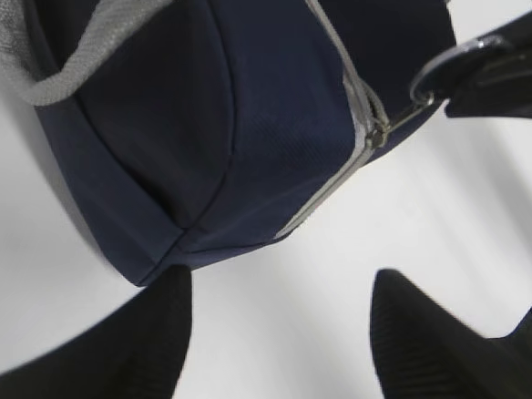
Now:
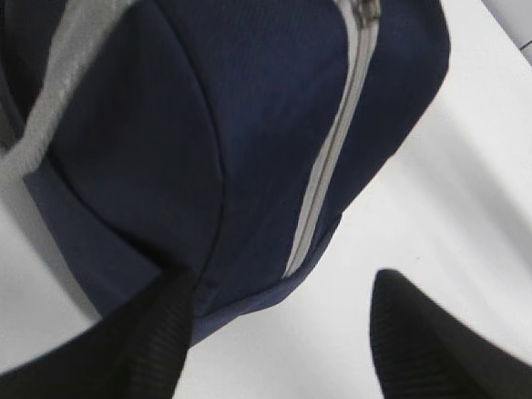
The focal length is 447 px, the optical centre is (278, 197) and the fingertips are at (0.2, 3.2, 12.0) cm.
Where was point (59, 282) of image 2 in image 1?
[61, 205]
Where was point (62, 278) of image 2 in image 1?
[65, 200]
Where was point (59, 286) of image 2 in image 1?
[60, 208]
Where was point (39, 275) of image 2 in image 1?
[43, 196]
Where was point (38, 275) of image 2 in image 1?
[43, 196]
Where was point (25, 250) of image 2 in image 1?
[32, 170]
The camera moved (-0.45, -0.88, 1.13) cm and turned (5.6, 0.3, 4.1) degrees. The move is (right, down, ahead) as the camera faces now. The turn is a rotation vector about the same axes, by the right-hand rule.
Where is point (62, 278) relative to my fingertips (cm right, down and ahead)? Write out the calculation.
Same point in image 1: (65, 200)
Lens distortion: small
Corrected for the turn = (65, 200) rotated by (-5.6, -0.3, -4.1) degrees = (63, 259)
Shift in y = 259 - 278 = -19 px
Pixels from centre = 259 - 197 = 62 px
Depth = (focal length * move down - pixels from centre * move ahead) / shift = (447 * (-0.88) - 62 * 1.13) / (-19) = (-393.36 - 70.06) / (-19) = -463.42 / (-19) = 24.4 cm
Right of the camera ~ -11.7 cm
Down from the camera ~ 4.3 cm
From the fingertips = (right, down, depth) - fingertips = (-11.7, 4.3, 24.4) - (0.2, 3.2, 12.0) = (-11.9, 1.1, 12.4) cm
Between the fingers? no
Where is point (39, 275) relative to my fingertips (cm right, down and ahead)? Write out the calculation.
Same point in image 1: (43, 196)
Lens distortion: small
Corrected for the turn = (43, 196) rotated by (-5.6, -0.3, -4.1) degrees = (41, 257)
Shift in y = 257 - 275 = -18 px
Pixels from centre = 257 - 197 = 60 px
Depth = (focal length * move down - pixels from centre * move ahead) / shift = (447 * (-0.88) - 60 * 1.13) / (-18) = (-393.36 - 67.8) / (-18) = -461.16 / (-18) = 25.6 cm
Right of the camera ~ -13.5 cm
Down from the camera ~ 4.4 cm
From the fingertips = (right, down, depth) - fingertips = (-13.5, 4.4, 25.6) - (0.2, 3.2, 12.0) = (-13.7, 1.2, 13.6) cm
Between the fingers? no
